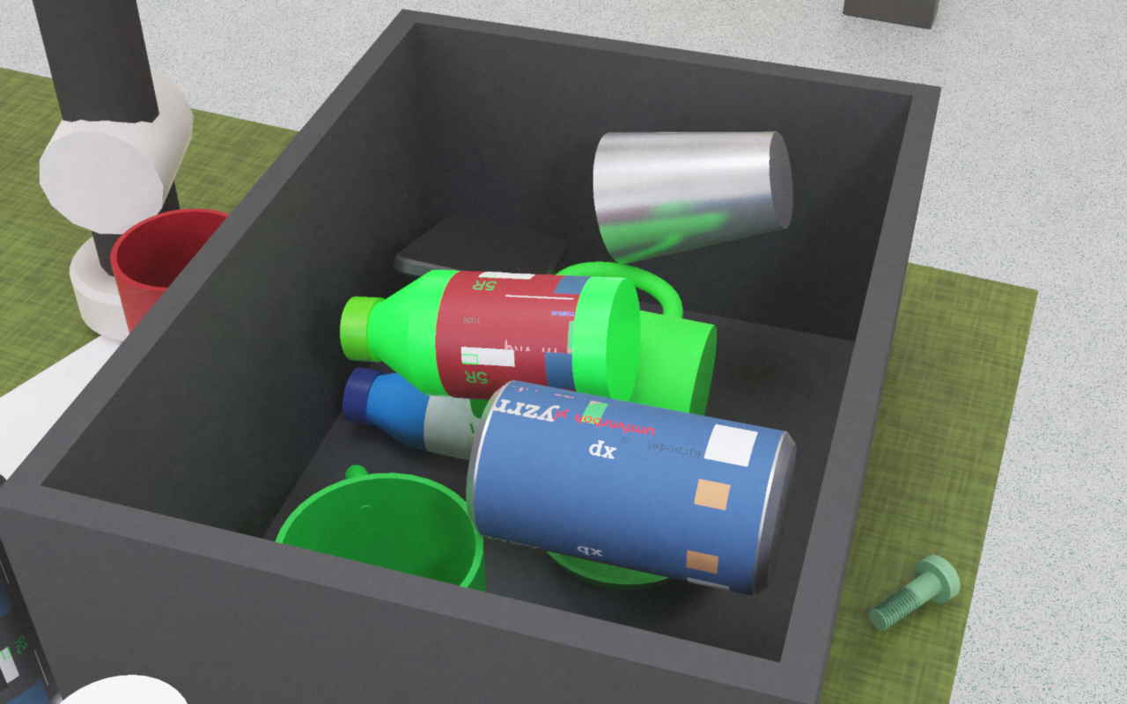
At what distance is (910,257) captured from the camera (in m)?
1.962

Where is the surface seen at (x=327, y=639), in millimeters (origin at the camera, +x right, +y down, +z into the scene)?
(-84, 102, 507)

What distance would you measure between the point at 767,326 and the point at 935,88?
0.182 m

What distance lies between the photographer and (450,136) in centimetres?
83.8

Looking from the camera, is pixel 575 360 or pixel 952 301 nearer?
pixel 575 360

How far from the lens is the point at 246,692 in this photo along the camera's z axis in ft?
1.793

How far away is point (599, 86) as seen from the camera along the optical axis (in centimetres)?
78.6

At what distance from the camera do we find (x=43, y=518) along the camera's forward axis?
1.682 ft

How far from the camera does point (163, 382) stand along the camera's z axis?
1.961ft

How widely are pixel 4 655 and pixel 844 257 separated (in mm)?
480

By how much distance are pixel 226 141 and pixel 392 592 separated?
2.006ft

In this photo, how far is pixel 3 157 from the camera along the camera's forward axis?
1.005 m

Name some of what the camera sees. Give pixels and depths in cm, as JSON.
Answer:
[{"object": "bolt", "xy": [918, 591], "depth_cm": 68.3}, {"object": "cup", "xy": [688, 190], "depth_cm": 70.0}]

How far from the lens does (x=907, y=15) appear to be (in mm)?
2454

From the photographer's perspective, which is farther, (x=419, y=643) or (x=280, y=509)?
(x=280, y=509)

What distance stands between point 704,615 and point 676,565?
0.477 ft

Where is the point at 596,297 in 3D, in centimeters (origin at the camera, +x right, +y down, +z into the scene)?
(1.4, -2.4, 61.5)

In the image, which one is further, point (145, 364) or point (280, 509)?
point (280, 509)
